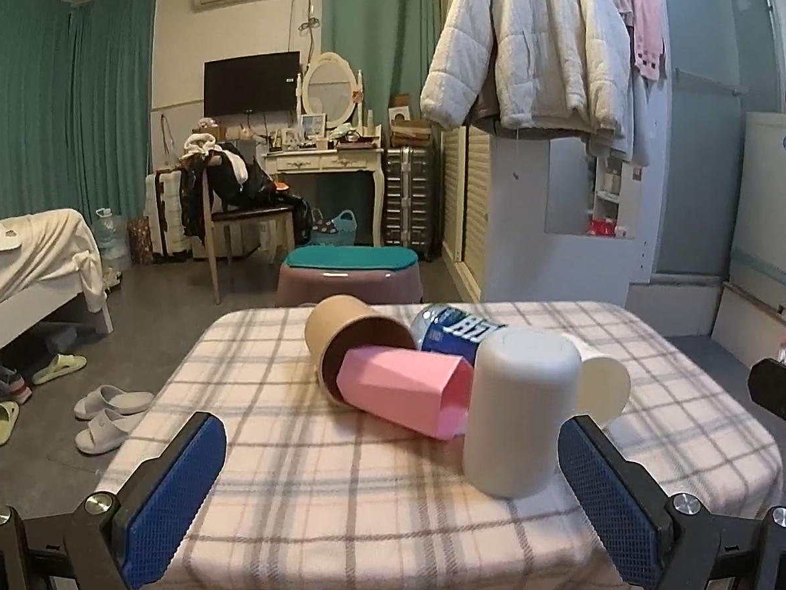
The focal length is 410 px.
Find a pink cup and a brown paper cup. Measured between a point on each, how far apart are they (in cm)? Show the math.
Pink cup: at (406, 388), depth: about 29.3 cm
Brown paper cup: at (350, 342), depth: about 34.7 cm
Offset in the image plane: about 5.4 cm
Depth offset = 34.7 - 29.3 = 5.4 cm
Straight-line distance = sqrt(offset in the image plane^2 + depth offset^2) = sqrt(5.4^2 + 5.4^2) = 7.6 cm
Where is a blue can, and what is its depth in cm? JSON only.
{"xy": [455, 327], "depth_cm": 35.7}
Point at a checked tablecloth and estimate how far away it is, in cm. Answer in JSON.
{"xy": [339, 484], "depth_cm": 26.4}
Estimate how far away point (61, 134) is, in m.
2.507
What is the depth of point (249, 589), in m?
0.191
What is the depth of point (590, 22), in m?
0.911
